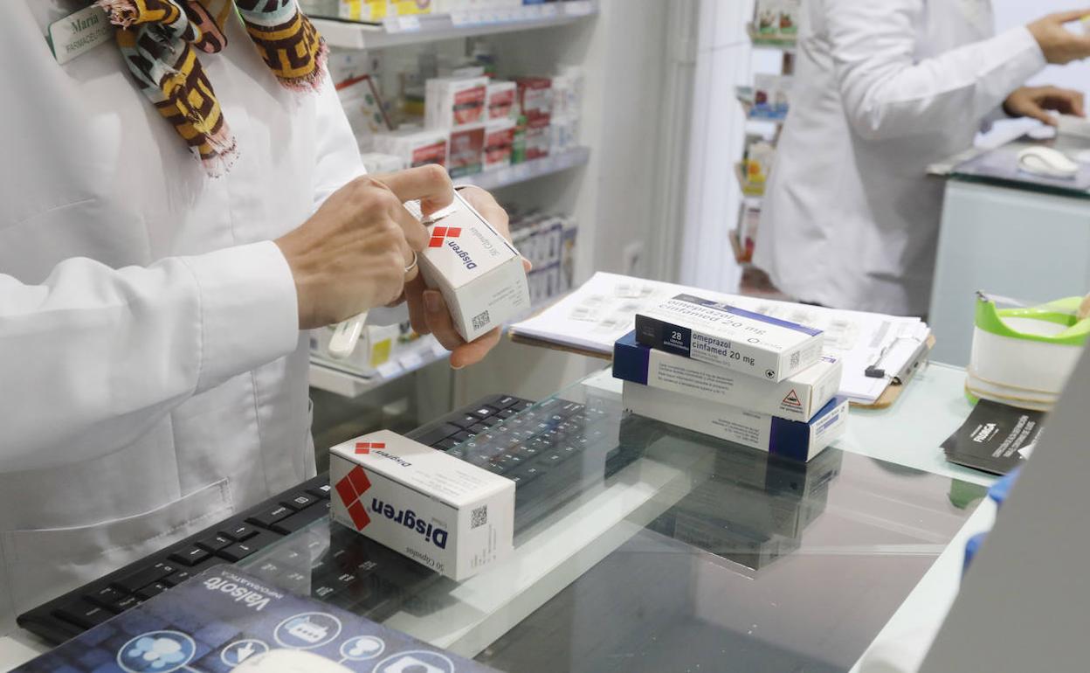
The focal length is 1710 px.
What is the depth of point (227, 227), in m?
1.028
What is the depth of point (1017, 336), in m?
1.068
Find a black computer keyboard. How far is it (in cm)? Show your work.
Location: (348, 552)
Edges: (31, 630), (615, 430)
Size in the image = sqrt((615 - 31)^2 + (630 - 430)^2) = 617 px
True size: about 31.3 cm
Distance from the camera = focal length * true size / size in the image = 1710 * 31.3 / 617 = 86.7 cm
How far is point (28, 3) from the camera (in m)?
0.928
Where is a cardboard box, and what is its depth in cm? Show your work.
Location: (729, 382)
Edges: (614, 362), (831, 397)
Size in the image = sqrt((831 - 614)^2 + (397 - 362)^2) = 220 px
True size: about 12.6 cm
Distance from the camera = focal length * true size / size in the image = 1710 * 12.6 / 220 = 97.9 cm
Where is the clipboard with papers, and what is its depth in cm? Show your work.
Location: (842, 330)
Edges: (514, 324), (930, 350)
Size in the image = sqrt((930 - 514)^2 + (350 - 324)^2) = 417 px
True size: about 28.6 cm
Distance from the camera = focal length * true size / size in the image = 1710 * 28.6 / 417 = 117.3 cm
